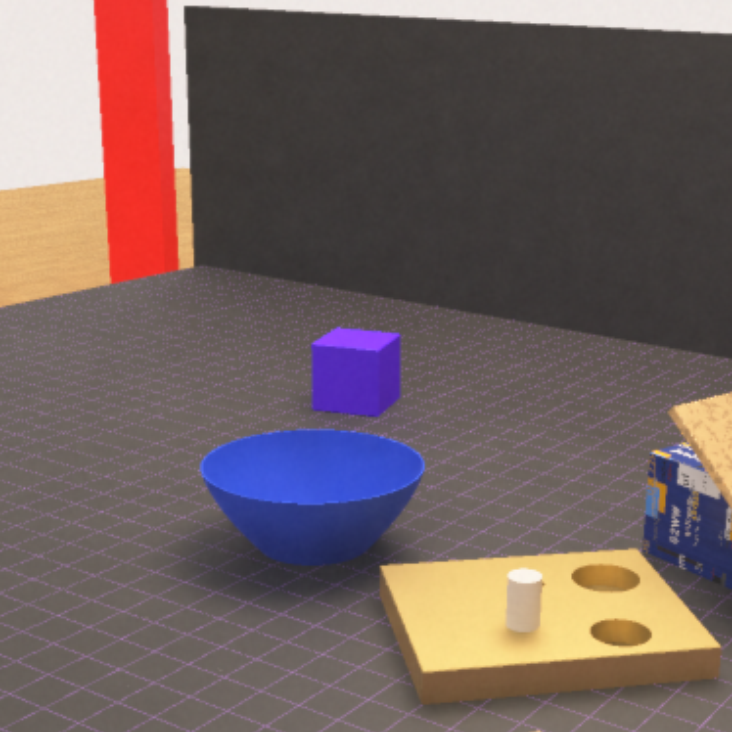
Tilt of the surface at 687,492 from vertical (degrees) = 0 deg
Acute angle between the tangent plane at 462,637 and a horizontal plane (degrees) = 0 deg
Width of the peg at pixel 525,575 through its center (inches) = 0.6 inches
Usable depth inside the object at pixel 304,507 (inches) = 1.6 inches
